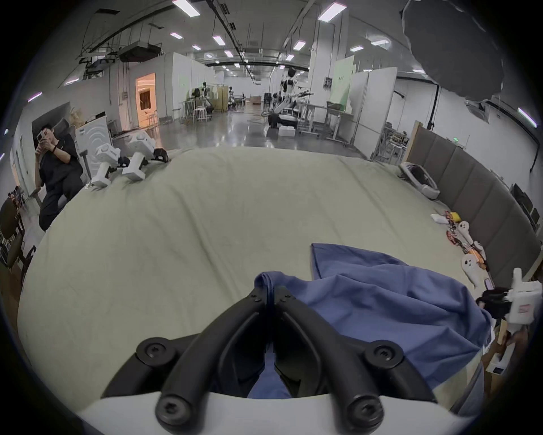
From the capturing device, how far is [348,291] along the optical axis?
0.679ft

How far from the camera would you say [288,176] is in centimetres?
52.0

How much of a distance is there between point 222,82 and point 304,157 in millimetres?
7072

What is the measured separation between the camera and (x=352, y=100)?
2.651 meters

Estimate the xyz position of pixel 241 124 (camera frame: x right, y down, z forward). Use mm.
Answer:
(-808, -2529, 3798)

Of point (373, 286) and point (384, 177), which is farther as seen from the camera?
point (384, 177)

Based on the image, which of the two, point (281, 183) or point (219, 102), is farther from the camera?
point (219, 102)

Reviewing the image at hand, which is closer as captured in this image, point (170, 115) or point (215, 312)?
point (215, 312)

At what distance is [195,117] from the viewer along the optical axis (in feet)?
13.305

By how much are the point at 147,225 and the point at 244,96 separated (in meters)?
7.066

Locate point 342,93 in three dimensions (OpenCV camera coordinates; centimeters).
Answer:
(156.3, -277.8, 262.6)

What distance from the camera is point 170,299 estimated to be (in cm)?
19.2

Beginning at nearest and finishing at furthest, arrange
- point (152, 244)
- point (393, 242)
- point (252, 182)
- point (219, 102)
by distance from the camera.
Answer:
point (152, 244) → point (393, 242) → point (252, 182) → point (219, 102)

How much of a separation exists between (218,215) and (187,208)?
0.086m

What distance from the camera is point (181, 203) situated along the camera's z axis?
0.363 m

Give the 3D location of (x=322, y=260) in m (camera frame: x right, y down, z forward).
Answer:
(0.092, 0.075, 0.275)

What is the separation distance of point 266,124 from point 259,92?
290.8 centimetres

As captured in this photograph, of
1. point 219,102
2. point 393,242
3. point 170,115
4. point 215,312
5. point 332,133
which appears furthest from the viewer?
point 219,102

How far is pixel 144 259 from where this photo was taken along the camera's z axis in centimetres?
23.1

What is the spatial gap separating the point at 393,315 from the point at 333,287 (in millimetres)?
123

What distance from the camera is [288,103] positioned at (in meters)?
3.107

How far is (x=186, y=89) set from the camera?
4.394m

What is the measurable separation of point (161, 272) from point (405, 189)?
93.8cm
